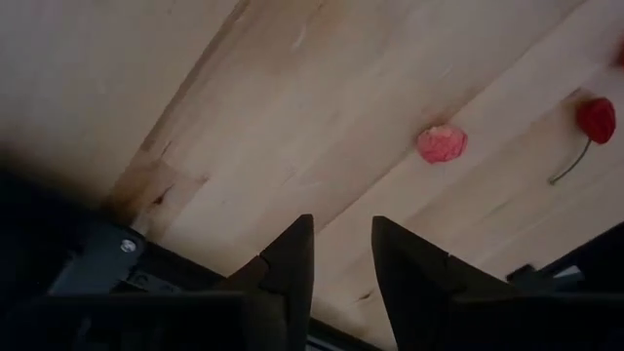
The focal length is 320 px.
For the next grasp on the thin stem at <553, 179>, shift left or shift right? right
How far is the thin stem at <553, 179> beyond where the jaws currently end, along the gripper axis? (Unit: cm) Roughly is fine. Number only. 13
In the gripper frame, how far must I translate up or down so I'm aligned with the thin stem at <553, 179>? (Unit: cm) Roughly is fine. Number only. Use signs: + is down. 3
